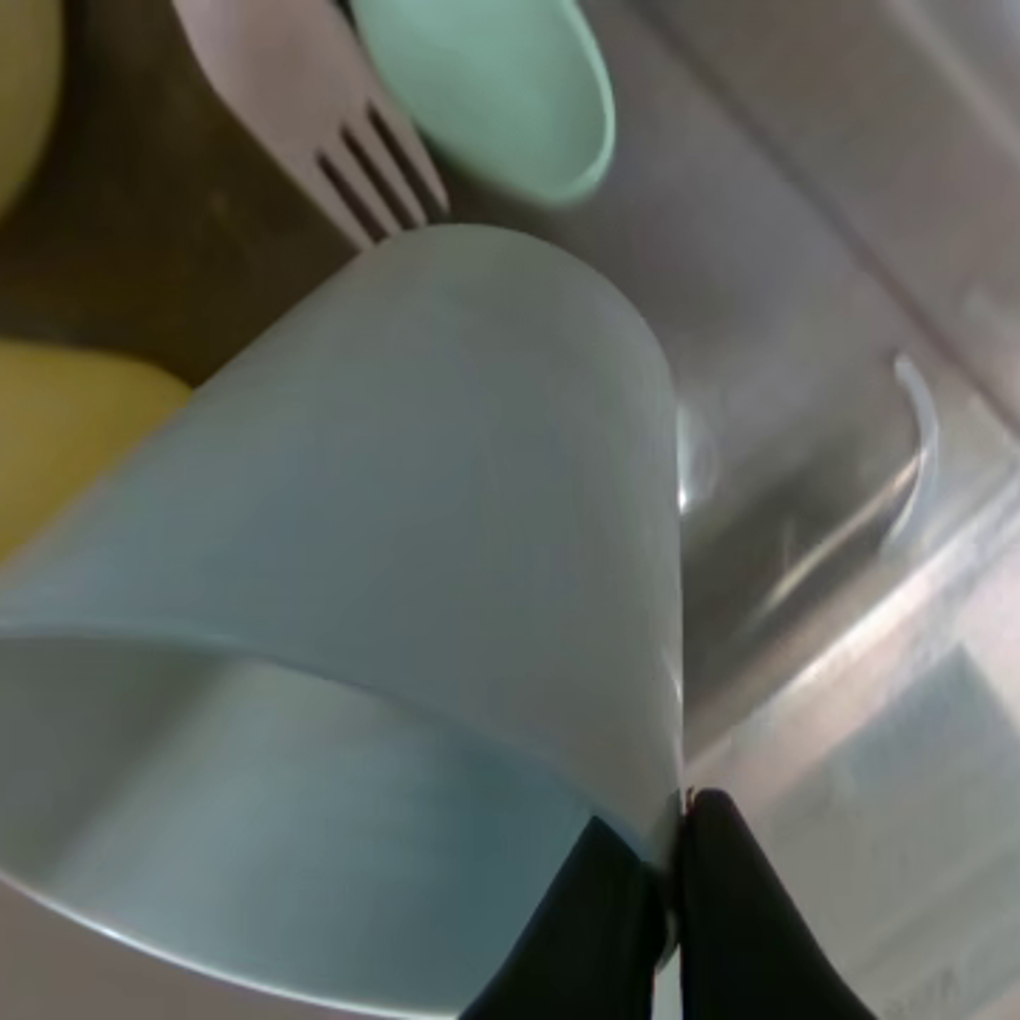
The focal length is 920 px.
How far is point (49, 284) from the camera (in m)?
0.172
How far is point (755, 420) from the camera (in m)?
0.174
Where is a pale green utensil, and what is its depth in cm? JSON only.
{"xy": [491, 69], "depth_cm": 15.8}
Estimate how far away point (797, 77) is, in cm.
15.7
